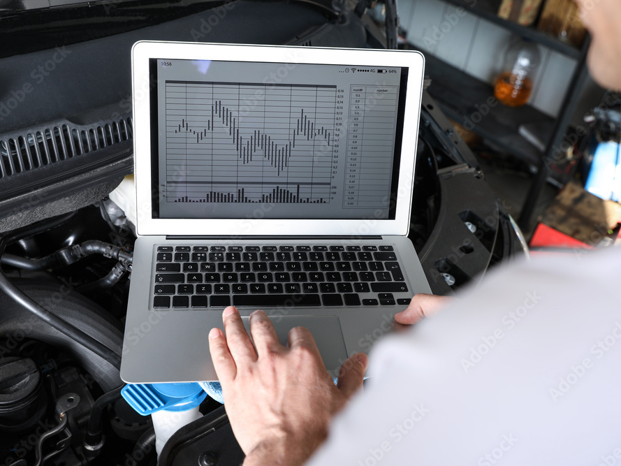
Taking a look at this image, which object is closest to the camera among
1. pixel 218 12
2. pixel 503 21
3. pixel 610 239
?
pixel 218 12

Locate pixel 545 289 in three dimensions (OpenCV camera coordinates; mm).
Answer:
(155, 37, 351)

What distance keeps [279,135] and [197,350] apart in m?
0.35

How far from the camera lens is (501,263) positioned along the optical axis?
2.98ft

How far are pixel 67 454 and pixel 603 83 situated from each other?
2.55 ft

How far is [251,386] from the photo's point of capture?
1.77 feet

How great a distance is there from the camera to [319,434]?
50 cm

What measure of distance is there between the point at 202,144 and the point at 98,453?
18.3 inches

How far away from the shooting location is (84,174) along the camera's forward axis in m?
0.75

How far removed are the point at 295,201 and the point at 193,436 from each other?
39cm

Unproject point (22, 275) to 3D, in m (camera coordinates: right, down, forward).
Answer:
(-0.44, 0.06, 0.79)

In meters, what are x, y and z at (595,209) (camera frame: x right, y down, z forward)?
(0.99, -0.08, 1.85)

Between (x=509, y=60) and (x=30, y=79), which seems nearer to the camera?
(x=30, y=79)

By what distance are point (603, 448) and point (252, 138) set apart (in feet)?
2.02

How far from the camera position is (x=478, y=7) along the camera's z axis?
2.34m

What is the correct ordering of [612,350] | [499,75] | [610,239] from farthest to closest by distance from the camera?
[499,75] → [610,239] → [612,350]

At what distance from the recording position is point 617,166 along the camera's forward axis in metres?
2.00

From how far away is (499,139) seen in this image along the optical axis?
7.75 ft

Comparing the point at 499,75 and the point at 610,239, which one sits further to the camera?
the point at 499,75

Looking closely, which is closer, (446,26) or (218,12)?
(218,12)

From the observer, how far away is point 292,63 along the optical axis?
786 millimetres

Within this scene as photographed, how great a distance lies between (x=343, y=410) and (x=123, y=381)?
34cm

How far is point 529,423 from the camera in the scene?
35 centimetres
